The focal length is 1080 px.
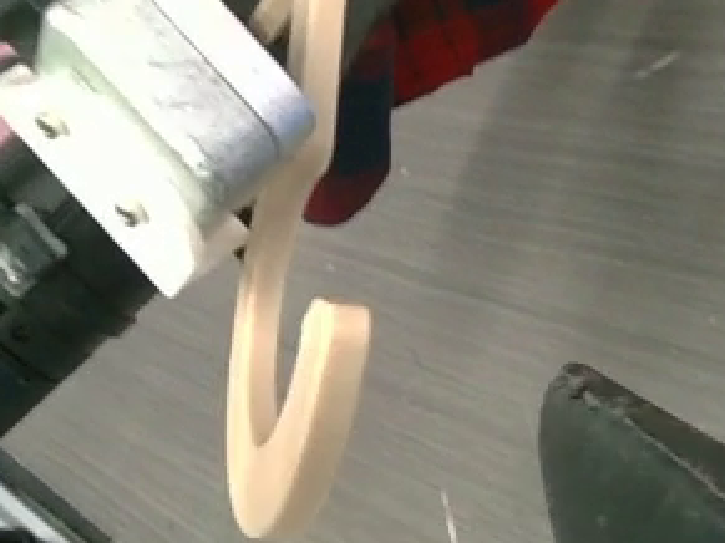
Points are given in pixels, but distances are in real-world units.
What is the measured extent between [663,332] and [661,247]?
0.043 m

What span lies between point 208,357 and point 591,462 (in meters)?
0.586

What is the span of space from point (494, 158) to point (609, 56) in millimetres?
81

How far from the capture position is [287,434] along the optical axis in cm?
17.2

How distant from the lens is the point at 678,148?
1.784 feet

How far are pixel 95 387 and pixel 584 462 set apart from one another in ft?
2.199

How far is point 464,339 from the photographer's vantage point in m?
0.580

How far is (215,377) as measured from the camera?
0.687 m

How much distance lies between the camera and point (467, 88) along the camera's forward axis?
2.114 ft

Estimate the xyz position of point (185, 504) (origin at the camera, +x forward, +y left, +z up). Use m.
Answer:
(0.662, 0.110, -0.144)

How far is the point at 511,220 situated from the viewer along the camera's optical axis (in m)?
0.590

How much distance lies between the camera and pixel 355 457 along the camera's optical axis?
1.955 ft

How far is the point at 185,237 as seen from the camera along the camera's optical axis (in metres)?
0.176

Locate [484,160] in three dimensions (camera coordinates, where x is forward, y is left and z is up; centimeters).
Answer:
(61.8, -6.8, 6.3)

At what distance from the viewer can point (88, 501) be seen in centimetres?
72.3

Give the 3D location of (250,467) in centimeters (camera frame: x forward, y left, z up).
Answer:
(19.0, 2.0, -3.5)

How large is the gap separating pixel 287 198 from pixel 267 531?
5.8 cm
